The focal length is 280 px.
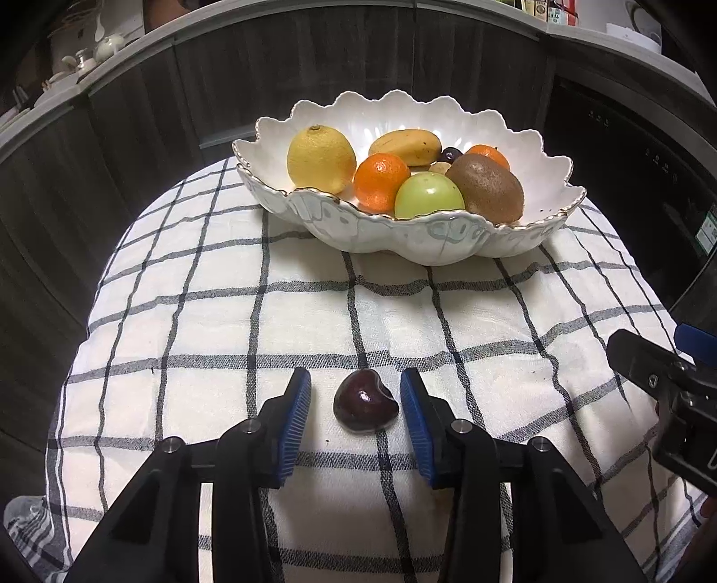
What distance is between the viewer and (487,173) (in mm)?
164

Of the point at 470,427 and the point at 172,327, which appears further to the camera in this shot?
the point at 172,327

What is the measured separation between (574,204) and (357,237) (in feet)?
0.48

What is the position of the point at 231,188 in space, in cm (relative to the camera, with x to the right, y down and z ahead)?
(-13.7, -12.8, 26.4)

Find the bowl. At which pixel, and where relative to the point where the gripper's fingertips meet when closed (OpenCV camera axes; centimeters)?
[429, 242], offset (3.5, -6.4, -0.7)

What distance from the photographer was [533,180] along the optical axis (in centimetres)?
19.9

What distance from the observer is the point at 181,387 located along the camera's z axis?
5.15 inches

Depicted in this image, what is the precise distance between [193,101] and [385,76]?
504mm

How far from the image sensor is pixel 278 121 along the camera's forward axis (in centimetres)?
22.7

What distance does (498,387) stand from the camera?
129 mm

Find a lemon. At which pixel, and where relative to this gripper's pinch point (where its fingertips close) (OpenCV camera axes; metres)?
[321, 158], offset (-0.025, -0.140, 0.048)

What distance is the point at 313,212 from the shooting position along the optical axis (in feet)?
0.41

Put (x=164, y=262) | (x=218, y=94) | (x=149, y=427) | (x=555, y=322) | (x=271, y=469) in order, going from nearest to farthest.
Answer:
(x=271, y=469)
(x=149, y=427)
(x=555, y=322)
(x=164, y=262)
(x=218, y=94)

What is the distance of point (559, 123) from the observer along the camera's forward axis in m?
0.47

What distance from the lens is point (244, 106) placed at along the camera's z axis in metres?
0.54

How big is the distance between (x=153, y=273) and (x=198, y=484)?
7.67 inches

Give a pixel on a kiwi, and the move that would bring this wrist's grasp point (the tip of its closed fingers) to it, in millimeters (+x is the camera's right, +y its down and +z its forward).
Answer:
[485,189], offset (91, -115, 34)

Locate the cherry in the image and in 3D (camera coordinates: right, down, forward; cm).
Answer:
(364,407), at (0.4, 4.2, 10.8)

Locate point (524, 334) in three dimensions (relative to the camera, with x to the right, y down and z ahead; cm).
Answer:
(10.4, 1.9, 14.7)

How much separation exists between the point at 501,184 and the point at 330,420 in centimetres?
18.5

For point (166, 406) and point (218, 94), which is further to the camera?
point (218, 94)
